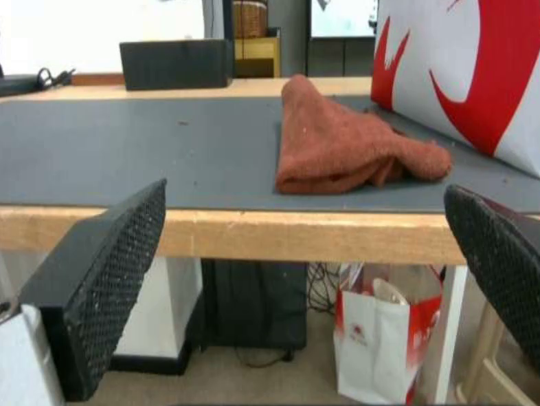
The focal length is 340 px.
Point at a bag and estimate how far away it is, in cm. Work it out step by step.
Pixel: (388, 305)
Opposite edges: (335, 329), (429, 337)
Span in the image = sqrt((429 - 335)**2 + (337 - 329)**2) = 94 px
Actual span ~ 28.5 cm
Depth = focal length * actual span / span in the image = 340 * 28.5 / 94 = 103.1 cm
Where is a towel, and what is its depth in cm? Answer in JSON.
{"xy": [337, 148], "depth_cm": 24.7}
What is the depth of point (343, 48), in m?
2.766
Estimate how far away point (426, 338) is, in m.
1.031
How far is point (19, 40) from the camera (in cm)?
89.6
